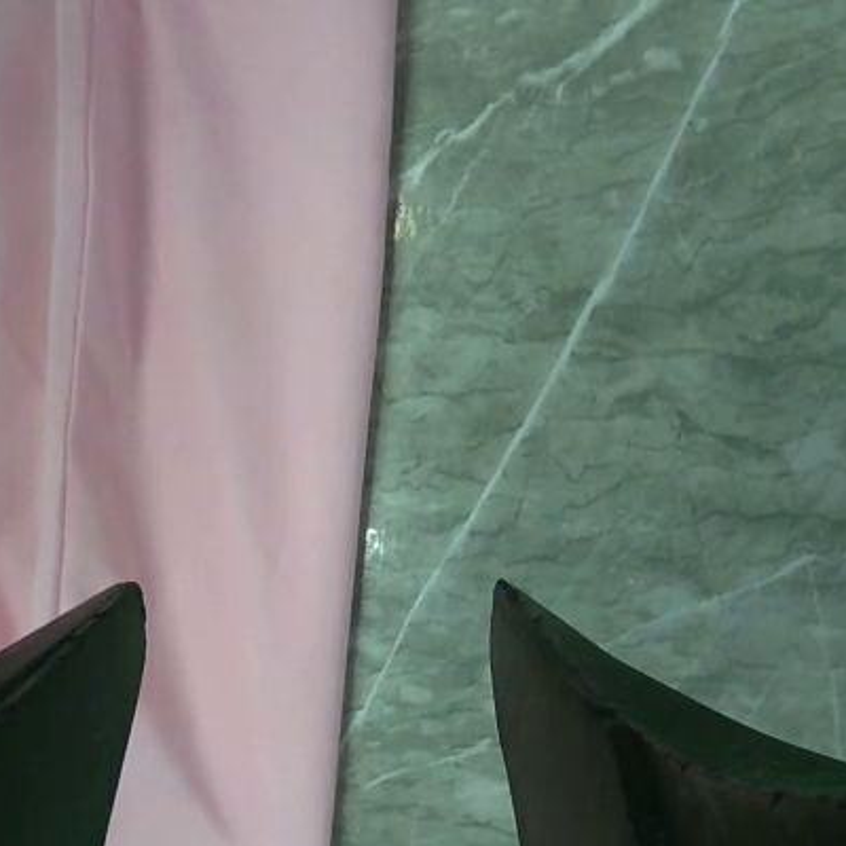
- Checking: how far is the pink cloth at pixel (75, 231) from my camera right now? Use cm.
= 25
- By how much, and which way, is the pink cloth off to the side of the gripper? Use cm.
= left by 8
